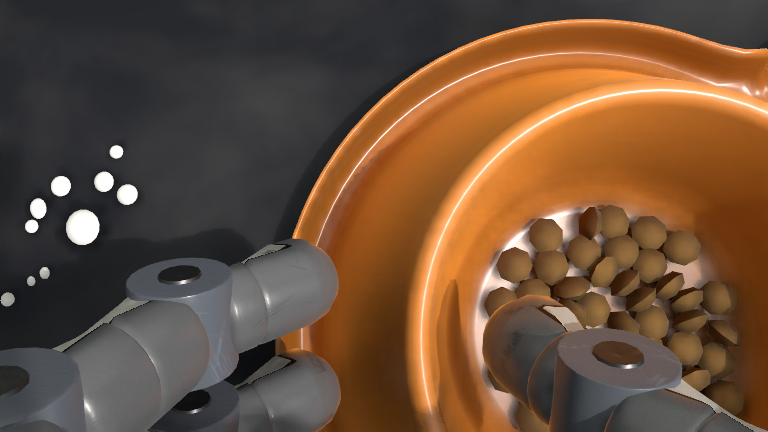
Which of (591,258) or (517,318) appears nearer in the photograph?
(517,318)

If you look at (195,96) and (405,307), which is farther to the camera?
(195,96)

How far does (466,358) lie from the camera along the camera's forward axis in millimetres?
159

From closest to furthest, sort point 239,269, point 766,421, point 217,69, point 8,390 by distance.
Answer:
point 8,390 → point 239,269 → point 766,421 → point 217,69

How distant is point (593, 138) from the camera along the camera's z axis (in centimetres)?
14.1

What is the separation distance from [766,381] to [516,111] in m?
0.089

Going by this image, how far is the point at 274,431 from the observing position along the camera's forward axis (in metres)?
0.115

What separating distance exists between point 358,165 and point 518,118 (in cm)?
5.1

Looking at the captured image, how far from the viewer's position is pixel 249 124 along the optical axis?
0.169 metres

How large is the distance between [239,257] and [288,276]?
5.6cm

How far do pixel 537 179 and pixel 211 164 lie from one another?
81 millimetres

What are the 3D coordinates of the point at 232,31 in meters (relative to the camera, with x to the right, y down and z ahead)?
(-0.040, -0.048, 0.173)

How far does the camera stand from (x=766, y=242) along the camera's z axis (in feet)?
0.495

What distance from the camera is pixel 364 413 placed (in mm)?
139

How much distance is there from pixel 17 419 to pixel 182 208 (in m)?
0.101

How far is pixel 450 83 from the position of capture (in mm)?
171

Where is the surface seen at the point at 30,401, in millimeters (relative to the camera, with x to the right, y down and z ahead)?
(-38, 20, 70)

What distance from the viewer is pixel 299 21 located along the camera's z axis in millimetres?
174

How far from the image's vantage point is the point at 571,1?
0.581 feet

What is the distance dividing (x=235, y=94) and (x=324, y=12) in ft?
0.106

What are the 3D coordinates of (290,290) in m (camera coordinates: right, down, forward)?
(-0.016, 0.013, 0.111)

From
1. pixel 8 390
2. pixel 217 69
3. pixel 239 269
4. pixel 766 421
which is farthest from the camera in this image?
pixel 217 69

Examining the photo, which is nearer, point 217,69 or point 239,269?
point 239,269
